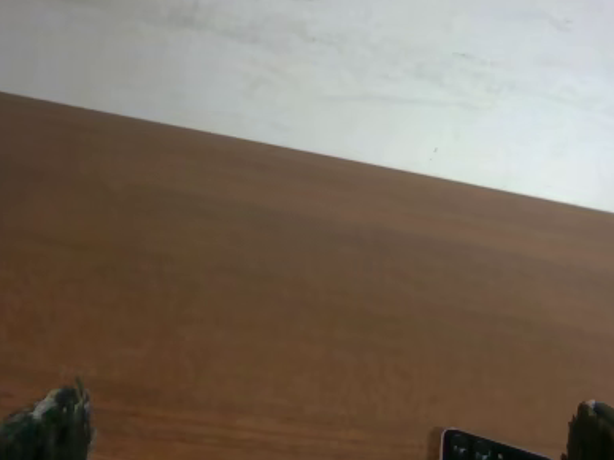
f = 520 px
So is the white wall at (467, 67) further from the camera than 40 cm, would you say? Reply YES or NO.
YES
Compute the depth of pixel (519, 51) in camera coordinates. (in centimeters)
approximately 54.6 cm
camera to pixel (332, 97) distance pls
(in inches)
approximately 23.4 in
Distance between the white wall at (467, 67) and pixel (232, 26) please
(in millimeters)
approximately 259 mm
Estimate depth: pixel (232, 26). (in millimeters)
approximately 563 mm
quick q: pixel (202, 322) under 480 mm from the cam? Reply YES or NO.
YES
